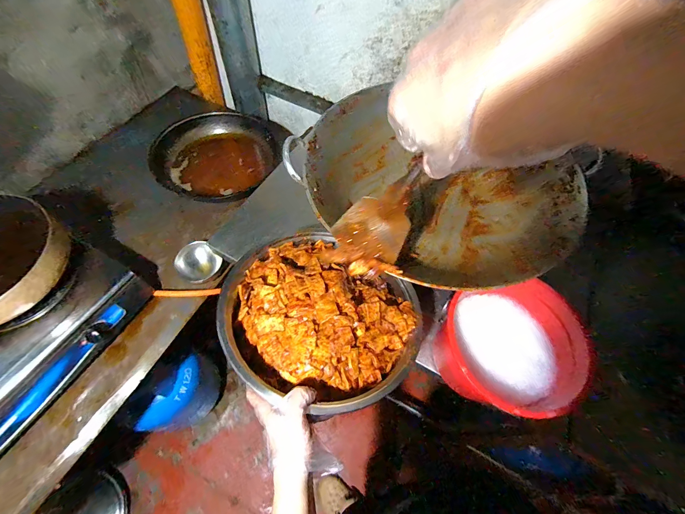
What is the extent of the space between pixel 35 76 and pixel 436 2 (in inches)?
40.21

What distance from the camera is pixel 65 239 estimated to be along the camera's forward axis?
26.61 inches

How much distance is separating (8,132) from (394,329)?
1112 millimetres

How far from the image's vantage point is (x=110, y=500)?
3.462 ft

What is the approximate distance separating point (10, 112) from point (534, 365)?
134.6 cm

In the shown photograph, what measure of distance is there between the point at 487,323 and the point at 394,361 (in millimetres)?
201

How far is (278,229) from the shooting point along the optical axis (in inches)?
30.26

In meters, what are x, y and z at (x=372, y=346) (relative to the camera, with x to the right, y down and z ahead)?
(0.048, 0.141, 0.482)

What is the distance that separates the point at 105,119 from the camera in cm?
98.0

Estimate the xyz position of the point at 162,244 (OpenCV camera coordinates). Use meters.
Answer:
(-0.484, -0.035, 0.816)

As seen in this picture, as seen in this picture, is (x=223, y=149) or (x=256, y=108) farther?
(x=256, y=108)

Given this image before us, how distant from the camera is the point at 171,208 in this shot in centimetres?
86.4

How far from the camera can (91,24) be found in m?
0.867

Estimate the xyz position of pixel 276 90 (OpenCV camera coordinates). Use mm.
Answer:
(-237, -595, 1082)

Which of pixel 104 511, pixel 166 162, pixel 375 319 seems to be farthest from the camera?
pixel 104 511

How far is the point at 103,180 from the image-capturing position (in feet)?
3.347

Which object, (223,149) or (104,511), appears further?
(104,511)

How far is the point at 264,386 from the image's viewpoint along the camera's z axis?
0.397 metres

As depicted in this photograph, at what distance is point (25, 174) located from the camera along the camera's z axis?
85.1 centimetres

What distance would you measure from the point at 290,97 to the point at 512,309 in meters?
0.979

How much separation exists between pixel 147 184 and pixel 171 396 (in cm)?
64.0

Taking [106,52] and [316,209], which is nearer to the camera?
[316,209]

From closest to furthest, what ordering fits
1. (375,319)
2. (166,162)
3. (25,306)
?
(375,319)
(25,306)
(166,162)
